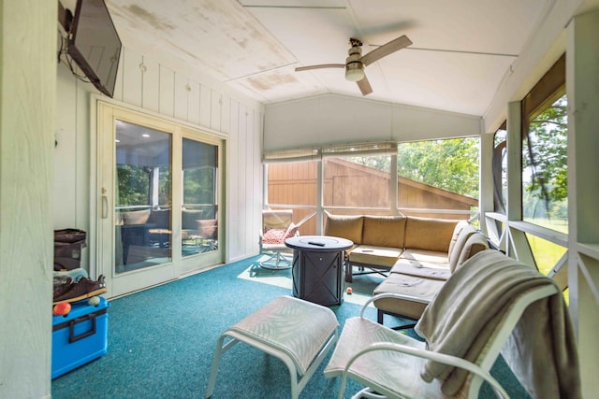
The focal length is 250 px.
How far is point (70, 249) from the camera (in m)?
2.223
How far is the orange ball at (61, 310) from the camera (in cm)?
165.0
